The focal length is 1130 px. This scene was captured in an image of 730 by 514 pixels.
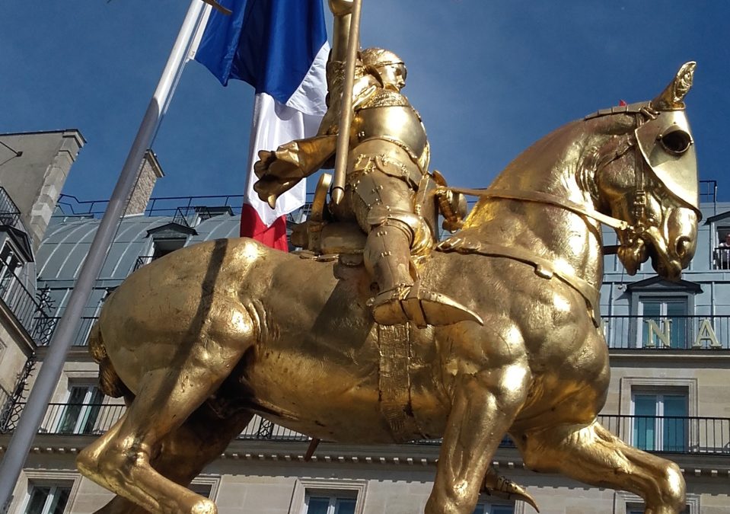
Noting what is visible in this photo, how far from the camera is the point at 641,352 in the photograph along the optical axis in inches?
1075

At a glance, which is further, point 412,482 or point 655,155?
point 412,482

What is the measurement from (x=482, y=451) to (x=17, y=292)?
98.7 feet

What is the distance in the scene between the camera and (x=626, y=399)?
87.0 feet

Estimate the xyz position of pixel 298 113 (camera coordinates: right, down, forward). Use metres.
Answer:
(-0.61, -1.33, 10.48)

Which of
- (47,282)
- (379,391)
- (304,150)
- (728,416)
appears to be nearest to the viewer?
(379,391)

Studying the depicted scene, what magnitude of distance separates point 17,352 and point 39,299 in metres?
2.80

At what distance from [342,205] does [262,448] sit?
69.4 ft

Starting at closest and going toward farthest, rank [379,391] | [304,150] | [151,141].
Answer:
[379,391] < [304,150] < [151,141]

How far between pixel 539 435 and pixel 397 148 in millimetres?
1925

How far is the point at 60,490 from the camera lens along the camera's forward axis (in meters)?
29.0

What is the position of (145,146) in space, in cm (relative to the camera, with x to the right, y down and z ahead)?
(-188, -94, 964)

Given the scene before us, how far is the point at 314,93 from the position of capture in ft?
34.6

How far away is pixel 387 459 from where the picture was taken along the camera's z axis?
26234 mm

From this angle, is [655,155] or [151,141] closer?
[655,155]

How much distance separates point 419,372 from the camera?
602 cm

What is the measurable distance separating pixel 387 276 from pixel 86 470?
1.94 meters

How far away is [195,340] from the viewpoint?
6.26 m

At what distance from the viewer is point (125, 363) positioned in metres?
6.55

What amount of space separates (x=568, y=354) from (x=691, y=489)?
20.1 meters

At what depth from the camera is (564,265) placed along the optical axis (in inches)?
242

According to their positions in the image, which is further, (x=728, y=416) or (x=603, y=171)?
(x=728, y=416)

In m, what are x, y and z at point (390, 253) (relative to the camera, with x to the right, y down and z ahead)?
(0.13, -0.02, 5.87)
